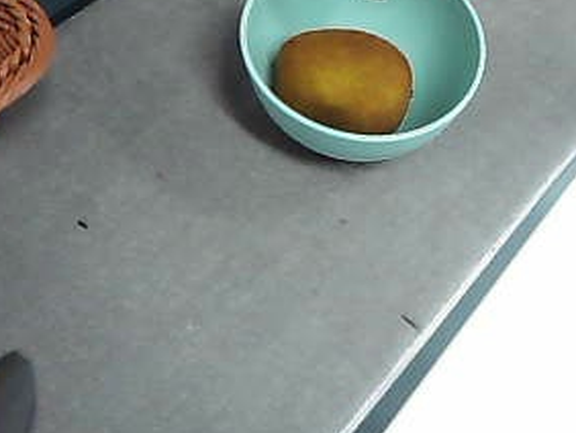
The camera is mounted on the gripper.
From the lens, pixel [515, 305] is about 17.4 in away.
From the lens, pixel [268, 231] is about 17.7 in away.
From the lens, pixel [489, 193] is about 18.6 in away.
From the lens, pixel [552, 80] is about 20.3 in away.
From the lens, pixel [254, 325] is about 16.8 in away.
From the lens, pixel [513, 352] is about 16.9 in away.
